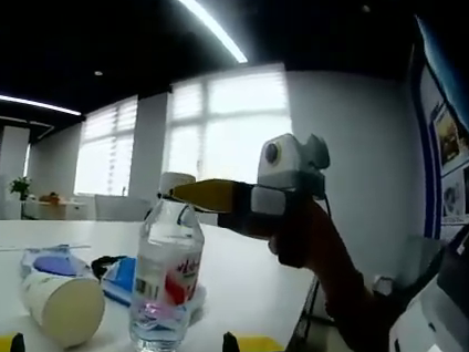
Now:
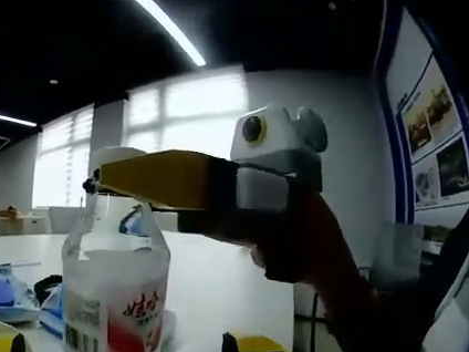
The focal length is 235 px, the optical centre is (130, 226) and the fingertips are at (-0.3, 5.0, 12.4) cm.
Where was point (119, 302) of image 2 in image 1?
[175, 263]
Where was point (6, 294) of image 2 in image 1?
[69, 268]
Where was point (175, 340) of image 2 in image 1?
[202, 310]
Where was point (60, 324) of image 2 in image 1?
[119, 290]
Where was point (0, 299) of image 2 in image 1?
[65, 271]
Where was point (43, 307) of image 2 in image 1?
[104, 278]
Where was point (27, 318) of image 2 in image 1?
[90, 286]
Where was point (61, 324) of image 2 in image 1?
[120, 289]
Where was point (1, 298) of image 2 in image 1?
[66, 270]
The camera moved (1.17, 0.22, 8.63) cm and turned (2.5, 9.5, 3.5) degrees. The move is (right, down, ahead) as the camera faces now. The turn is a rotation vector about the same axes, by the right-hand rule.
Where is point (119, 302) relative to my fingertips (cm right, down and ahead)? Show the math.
Match in image 1: (175, 263)
Lens distortion: small
Without the rotation = (175, 263) rotated by (-2.5, -9.5, -3.5) degrees = (138, 271)
Shift in y = 271 - 302 = -31 px
Pixels from centre = 271 - 226 = 45 px
Depth = (focal length * move down - pixels from centre * move ahead) / shift = (235 * 0.22 - 45 * 8.63) / (-31) = (51.7 - 388.35) / (-31) = -336.65 / (-31) = 10.9 cm
Right of the camera = (x - centre x) * depth / focal length = (119 - 130) * 10.9 / 235 = -0.5 cm
Down from the camera = (y - centre y) * depth / focal length = (302 - 226) * 10.9 / 235 = 3.5 cm
Offset = (right, down, depth) - fingertips = (-0.5, 3.5, 10.9) - (-0.3, 5.0, 12.4) = (-0.2, -1.5, -1.5) cm
Would the fingertips close on that exact spot? maybe
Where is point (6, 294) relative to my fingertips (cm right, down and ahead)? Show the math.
Match in image 1: (69, 268)
Lens distortion: too large to triangulate
Depth ≈ 30.9 cm
Right of the camera ≈ -18.9 cm
Down from the camera ≈ 10.4 cm
Offset = (right, down, depth) - fingertips = (-18.9, 10.4, 30.9) - (-0.3, 5.0, 12.4) = (-18.6, 5.4, 18.5) cm
Would the fingertips close on that exact spot? no
